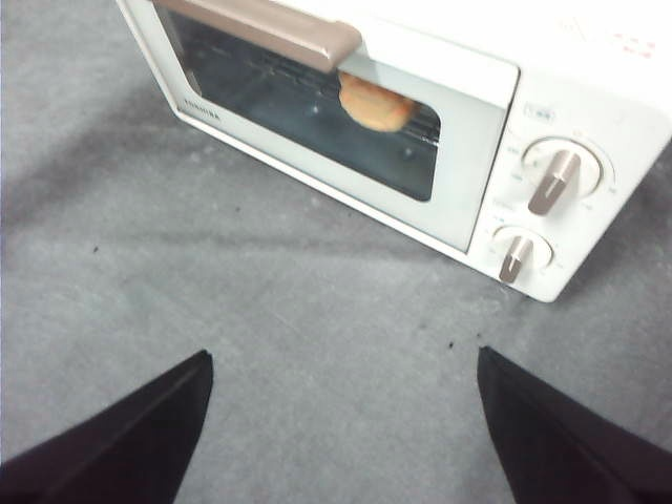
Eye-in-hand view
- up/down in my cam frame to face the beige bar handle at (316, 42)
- Up.
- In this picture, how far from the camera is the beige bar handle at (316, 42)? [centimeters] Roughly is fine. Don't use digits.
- Twenty-three centimetres.
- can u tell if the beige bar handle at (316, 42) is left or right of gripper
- Left.
